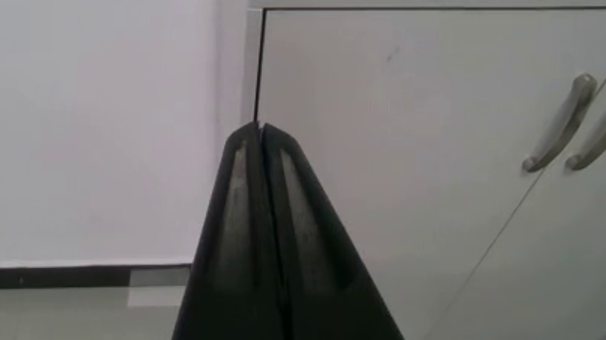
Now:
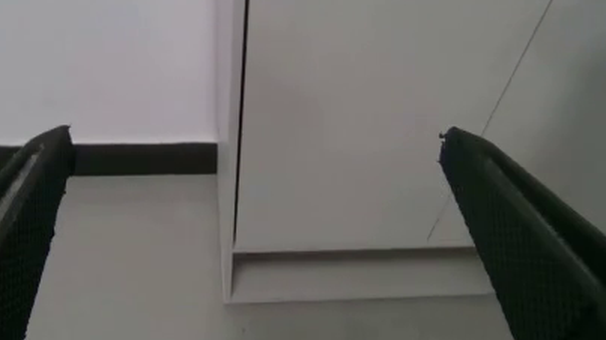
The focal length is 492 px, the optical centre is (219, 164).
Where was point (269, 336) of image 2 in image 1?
out of view
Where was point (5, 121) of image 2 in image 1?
[31, 250]
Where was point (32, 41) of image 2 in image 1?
[58, 199]
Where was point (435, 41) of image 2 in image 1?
[394, 297]
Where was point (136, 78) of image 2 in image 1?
[147, 222]
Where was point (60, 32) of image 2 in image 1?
[83, 193]
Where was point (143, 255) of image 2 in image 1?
out of view
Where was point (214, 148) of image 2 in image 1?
hidden
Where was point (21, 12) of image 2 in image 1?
[50, 181]
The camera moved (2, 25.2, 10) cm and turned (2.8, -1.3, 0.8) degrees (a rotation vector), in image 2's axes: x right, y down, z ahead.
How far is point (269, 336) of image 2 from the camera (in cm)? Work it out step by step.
Match in image 1: out of view, so can't triangulate
Depth by eye ~ 61.6 cm
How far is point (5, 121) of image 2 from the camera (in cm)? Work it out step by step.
Match in image 1: (31, 250)
Lens distortion: small
Without the rotation = (31, 250) rotated by (-2.8, 1.3, -0.8) degrees = (43, 277)
Parallax in y = 277 - 121 = 156 px
Pixels from centre = 277 - 164 = 113 px
Depth = (focal length * move down - pixels from centre * move ahead) / parallax = (492 * 25.2 - 113 * 10) / 156 = (12398.4 - 1130) / 156 = 11268.4 / 156 = 72.2 cm
